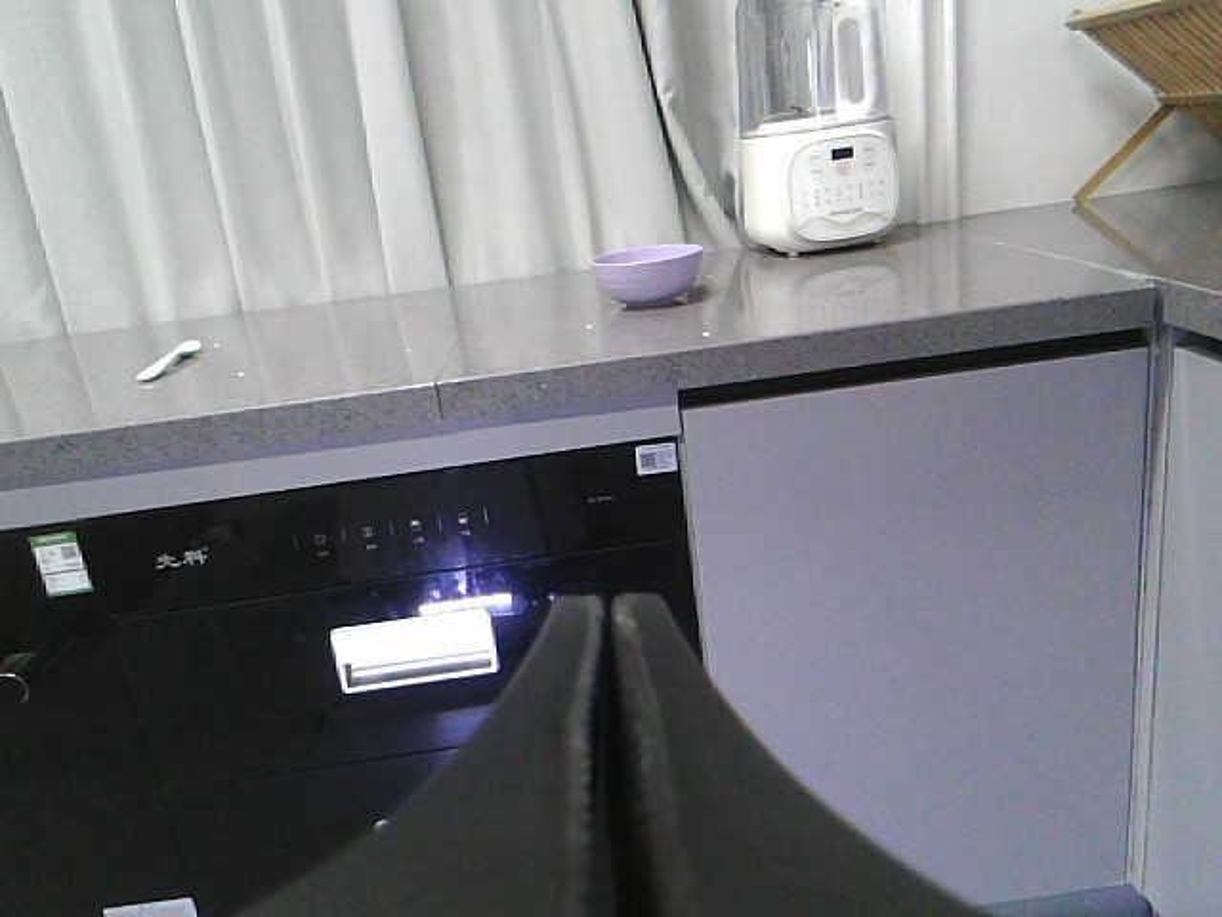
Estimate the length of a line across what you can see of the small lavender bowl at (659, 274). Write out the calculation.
Real size: about 11.4 cm
Edge pixels: (598, 281), (697, 270)
Size in the image = sqrt((697 - 598)^2 + (281 - 270)^2) = 100 px
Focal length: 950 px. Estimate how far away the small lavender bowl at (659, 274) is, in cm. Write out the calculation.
Distance = focal length * real size / size in the image = 950 * 11.4 / 100 = 108.3 cm
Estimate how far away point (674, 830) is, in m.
0.070
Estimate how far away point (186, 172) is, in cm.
145.5
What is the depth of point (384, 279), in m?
1.514
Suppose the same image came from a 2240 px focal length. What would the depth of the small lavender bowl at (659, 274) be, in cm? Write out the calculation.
Distance = focal length * real size / size in the image = 2240 * 11.4 / 100 = 255.4 cm
